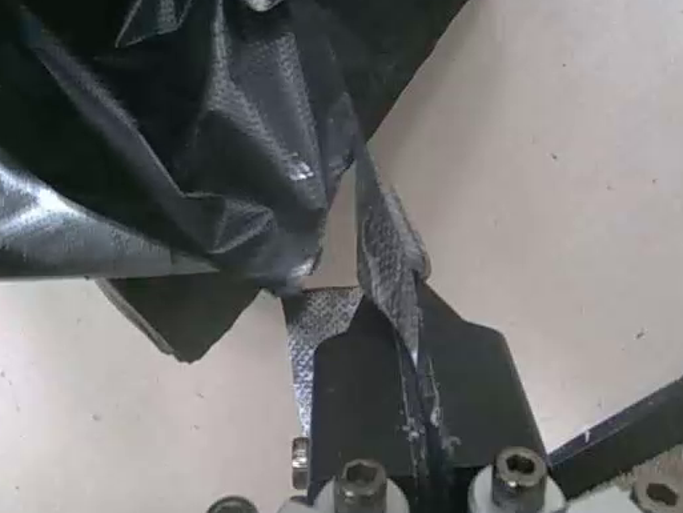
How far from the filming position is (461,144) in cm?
38.7

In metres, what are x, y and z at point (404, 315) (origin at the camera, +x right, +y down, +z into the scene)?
(0.013, 0.010, 0.138)

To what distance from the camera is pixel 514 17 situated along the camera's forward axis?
1.139ft

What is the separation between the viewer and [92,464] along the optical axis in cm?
52.2

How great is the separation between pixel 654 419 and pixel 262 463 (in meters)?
0.326

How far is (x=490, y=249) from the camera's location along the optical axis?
0.431m

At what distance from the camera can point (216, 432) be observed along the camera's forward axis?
0.512 meters

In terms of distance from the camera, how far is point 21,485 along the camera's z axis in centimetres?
53.1

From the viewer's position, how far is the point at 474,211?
41.3 centimetres

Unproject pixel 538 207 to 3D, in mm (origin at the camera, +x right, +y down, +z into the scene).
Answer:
(126, -23, 414)

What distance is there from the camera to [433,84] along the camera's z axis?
0.365m

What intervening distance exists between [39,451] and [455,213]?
359 mm

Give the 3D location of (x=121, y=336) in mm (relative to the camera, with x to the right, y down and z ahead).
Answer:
(-153, 42, 446)

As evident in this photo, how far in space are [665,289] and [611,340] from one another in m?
0.048

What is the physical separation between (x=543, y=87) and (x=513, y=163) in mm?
41

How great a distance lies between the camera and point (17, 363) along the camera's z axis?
456mm
